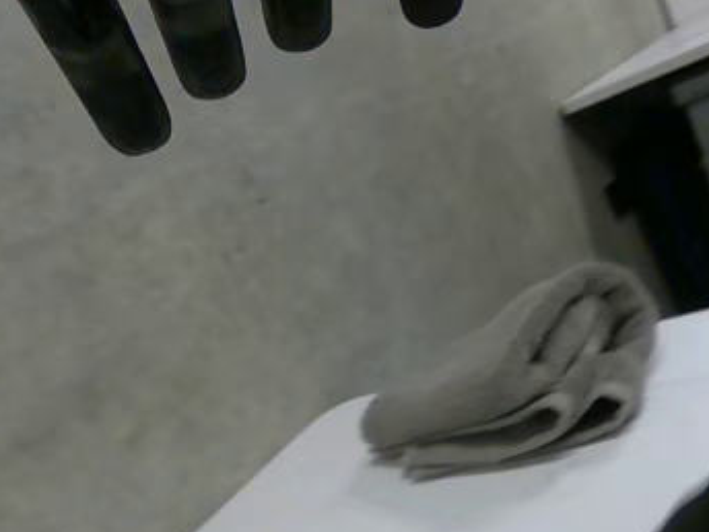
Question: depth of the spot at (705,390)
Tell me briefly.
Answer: About 53.1 cm.

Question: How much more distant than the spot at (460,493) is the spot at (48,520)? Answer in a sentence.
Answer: Depth difference is 11.1 cm.

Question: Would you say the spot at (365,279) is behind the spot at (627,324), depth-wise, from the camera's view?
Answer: Yep.

